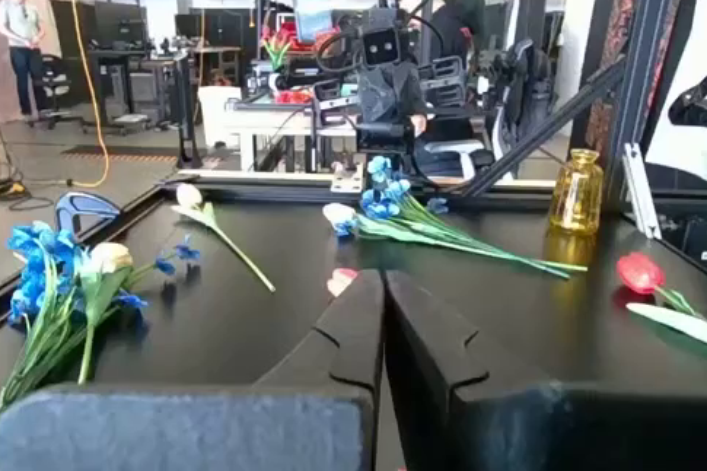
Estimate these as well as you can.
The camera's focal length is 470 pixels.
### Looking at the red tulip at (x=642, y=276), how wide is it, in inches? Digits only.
1.7

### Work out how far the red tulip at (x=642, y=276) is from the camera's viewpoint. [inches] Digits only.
19.0

